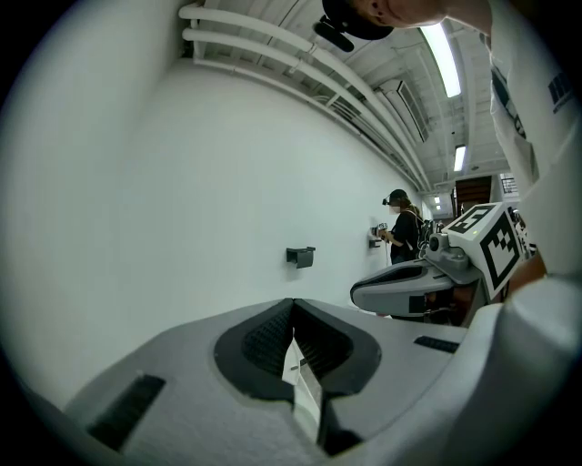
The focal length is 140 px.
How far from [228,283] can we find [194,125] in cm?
100.1

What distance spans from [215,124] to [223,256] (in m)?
0.845

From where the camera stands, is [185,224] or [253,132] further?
[253,132]

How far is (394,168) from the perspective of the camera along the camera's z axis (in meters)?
2.292

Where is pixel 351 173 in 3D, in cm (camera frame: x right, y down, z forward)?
(68.4, -65.2, 139.4)

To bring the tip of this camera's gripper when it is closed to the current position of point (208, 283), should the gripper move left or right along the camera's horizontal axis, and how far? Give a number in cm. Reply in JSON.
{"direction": "left", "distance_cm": 45.7}

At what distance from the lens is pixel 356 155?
150.1cm

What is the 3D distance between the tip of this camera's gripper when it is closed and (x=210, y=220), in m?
0.744

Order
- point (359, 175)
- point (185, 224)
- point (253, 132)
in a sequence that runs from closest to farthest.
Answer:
point (185, 224), point (253, 132), point (359, 175)

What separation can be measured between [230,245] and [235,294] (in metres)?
0.294

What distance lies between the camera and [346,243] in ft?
4.168

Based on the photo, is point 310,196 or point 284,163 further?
point 310,196

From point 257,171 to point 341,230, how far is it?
34.73 inches

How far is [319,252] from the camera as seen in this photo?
108.8 cm

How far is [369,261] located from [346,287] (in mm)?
501

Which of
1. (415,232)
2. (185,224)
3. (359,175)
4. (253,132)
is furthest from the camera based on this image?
(359,175)

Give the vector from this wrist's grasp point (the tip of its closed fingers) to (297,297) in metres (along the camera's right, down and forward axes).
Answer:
(0.050, 0.433, 0.857)

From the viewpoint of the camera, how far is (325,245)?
1.124 m

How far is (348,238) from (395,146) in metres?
1.775

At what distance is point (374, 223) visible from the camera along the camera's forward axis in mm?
1600

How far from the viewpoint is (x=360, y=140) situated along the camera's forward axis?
1.605m

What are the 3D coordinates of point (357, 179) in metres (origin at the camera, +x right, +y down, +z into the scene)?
(0.789, -0.607, 1.454)

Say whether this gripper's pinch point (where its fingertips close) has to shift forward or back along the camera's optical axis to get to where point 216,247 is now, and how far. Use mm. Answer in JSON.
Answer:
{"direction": "forward", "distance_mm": 599}

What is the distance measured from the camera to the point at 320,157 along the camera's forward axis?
115.1cm

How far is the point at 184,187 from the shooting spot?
622 millimetres

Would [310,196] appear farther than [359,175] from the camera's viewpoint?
No

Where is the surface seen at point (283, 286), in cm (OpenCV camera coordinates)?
(-4.6, 37.5, 91.0)
